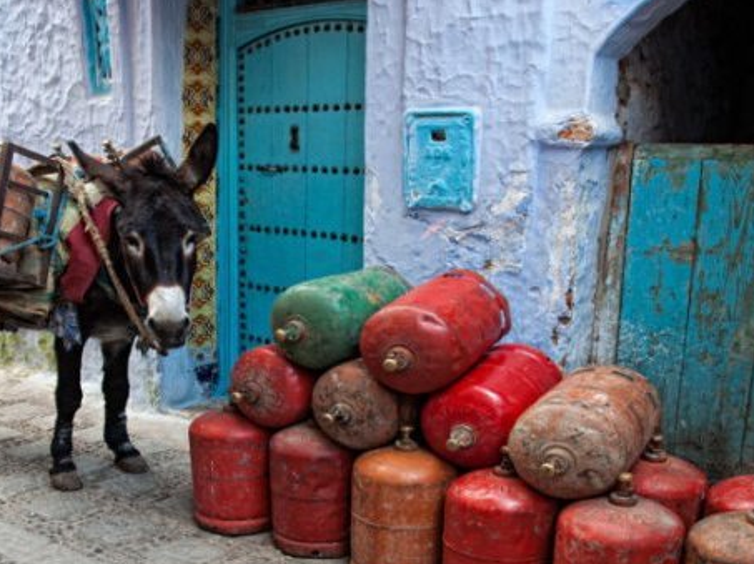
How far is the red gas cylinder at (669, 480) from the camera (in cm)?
311.5
